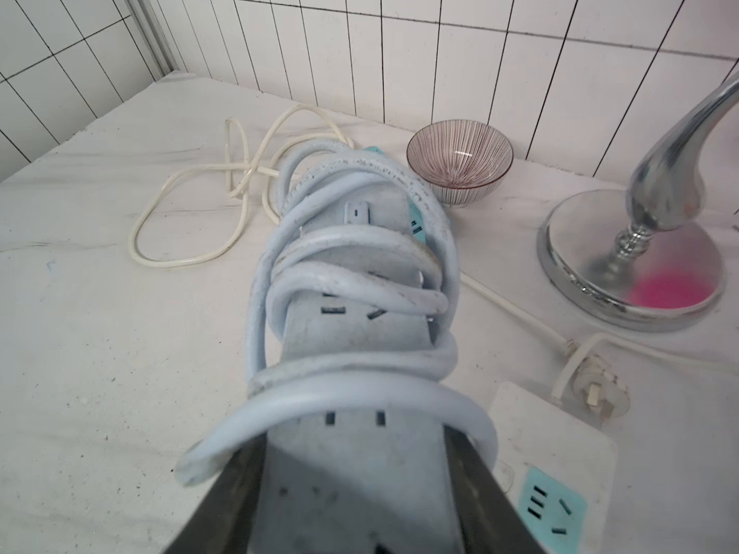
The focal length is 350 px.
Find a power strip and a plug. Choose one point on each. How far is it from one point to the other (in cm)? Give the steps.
Power strip: at (556, 466), depth ≈ 23.4 cm
Plug: at (597, 387), depth ≈ 26.3 cm
Gap in the image plane ≈ 6.1 cm
Depth gap = 26.3 − 23.4 = 2.9 cm
Distance = √(gap in the image plane² + depth gap²) = √(6.1² + 2.9²) = 6.8 cm
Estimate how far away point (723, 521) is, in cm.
23.1
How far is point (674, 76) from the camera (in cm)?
32.3
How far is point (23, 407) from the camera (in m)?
0.33
